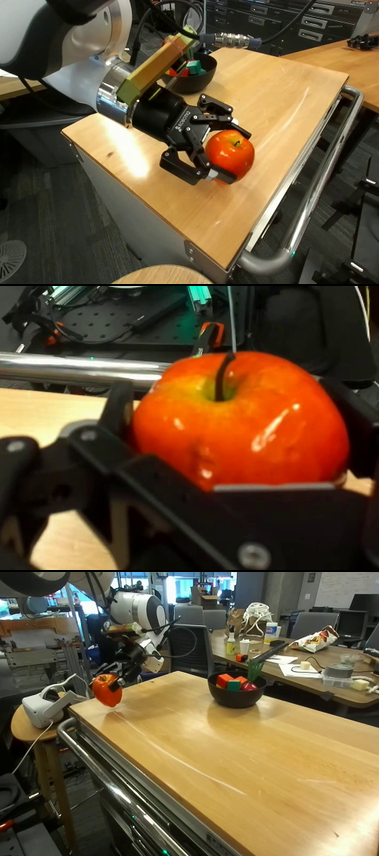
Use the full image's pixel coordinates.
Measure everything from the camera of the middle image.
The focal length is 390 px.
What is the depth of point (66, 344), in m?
0.566
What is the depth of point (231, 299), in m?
0.552
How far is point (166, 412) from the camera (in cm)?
13.2
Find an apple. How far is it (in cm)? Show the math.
Pixel: (242, 421)
Edges: (133, 427), (339, 412)
Apparent span = sqrt((339 - 133)**2 + (427 - 412)**2) = 207 px
True span ~ 7.0 cm
Distance = focal length * true span / apparent span = 390 * 7.0 / 207 = 13.2 cm
